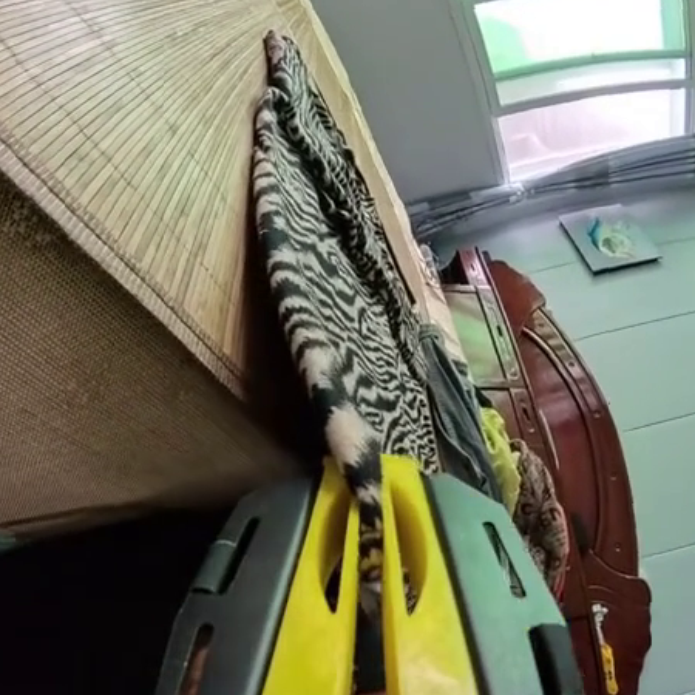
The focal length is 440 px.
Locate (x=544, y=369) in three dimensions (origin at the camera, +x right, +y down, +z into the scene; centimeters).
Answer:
(98.6, 7.7, 207.9)

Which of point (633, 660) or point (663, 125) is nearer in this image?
point (633, 660)

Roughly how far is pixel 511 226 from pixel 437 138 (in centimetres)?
82.3

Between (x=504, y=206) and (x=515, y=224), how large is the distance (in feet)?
0.54

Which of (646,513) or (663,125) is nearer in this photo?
(646,513)

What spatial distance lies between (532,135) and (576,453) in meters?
2.14

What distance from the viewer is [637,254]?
2439mm

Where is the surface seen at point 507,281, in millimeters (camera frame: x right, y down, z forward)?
(935, -421, 2531)

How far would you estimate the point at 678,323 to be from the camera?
6.788ft

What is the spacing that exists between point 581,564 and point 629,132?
9.606 ft

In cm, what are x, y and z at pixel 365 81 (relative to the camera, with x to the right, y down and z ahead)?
(8.1, -154.4, 234.0)

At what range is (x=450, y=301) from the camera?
7.835 ft

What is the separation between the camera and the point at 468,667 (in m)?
0.06

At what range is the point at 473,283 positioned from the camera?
2.48m

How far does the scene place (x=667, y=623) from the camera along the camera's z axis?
1.24m

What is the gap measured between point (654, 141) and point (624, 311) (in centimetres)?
144.1

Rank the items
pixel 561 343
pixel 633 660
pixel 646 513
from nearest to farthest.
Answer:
pixel 633 660, pixel 646 513, pixel 561 343

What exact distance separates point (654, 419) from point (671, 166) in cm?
206.0

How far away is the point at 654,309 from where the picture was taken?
2182mm

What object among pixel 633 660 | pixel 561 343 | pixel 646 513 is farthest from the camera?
pixel 561 343

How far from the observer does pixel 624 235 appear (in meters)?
2.56

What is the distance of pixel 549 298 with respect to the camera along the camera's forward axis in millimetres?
2494

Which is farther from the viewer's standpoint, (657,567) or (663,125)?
(663,125)
